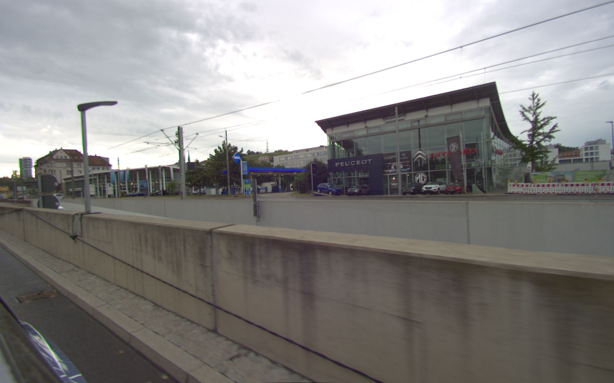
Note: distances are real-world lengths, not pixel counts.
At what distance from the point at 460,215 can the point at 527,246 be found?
1931 mm

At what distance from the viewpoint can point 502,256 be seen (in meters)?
9.53

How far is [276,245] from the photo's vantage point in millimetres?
15867

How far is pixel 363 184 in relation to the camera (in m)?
59.1

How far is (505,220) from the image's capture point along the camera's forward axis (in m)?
9.47

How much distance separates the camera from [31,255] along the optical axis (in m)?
7.67

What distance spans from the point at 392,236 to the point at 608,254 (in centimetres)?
578

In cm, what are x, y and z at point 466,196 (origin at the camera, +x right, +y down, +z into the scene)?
(1862, 64, 3621)

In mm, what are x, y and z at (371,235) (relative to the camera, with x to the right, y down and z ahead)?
(2685, 1709, 12385)

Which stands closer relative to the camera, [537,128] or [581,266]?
[581,266]

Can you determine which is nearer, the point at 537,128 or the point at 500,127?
the point at 537,128

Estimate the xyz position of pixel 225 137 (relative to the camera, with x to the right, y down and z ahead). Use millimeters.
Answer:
(-14163, -9545, 59137)

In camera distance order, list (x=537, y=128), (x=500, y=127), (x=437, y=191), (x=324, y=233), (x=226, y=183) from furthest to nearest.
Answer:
1. (x=226, y=183)
2. (x=500, y=127)
3. (x=537, y=128)
4. (x=437, y=191)
5. (x=324, y=233)

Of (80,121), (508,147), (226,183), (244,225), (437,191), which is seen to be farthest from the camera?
(226,183)

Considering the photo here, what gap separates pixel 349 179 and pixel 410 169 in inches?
382

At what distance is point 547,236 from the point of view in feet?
29.0

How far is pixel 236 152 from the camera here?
62647 millimetres

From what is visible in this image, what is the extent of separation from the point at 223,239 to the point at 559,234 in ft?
51.1

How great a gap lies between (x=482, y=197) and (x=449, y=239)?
2629cm

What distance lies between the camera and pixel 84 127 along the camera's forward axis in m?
6.07

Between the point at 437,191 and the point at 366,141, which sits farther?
the point at 366,141

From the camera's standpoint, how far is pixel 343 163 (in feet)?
165

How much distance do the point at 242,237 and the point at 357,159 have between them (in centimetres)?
3412
